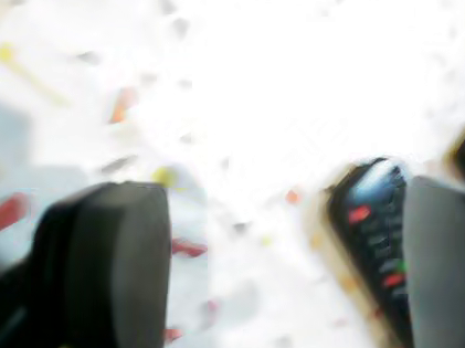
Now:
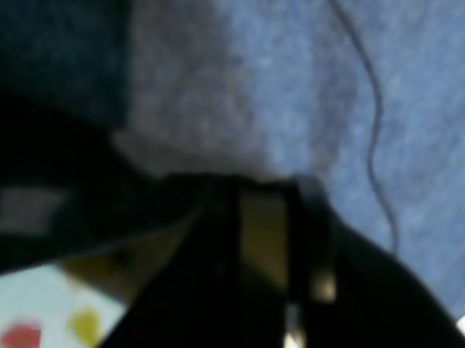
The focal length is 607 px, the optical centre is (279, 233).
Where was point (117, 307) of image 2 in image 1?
hidden
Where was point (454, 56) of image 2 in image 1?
out of view
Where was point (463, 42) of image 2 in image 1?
out of view
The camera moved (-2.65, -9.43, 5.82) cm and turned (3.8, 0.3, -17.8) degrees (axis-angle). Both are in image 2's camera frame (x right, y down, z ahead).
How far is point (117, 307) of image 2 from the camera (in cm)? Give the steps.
Same point in image 1: hidden, so can't triangulate
Depth ~ 14.9 cm
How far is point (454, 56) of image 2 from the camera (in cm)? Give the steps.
Same point in image 1: out of view, so can't triangulate
Depth ~ 17.5 cm
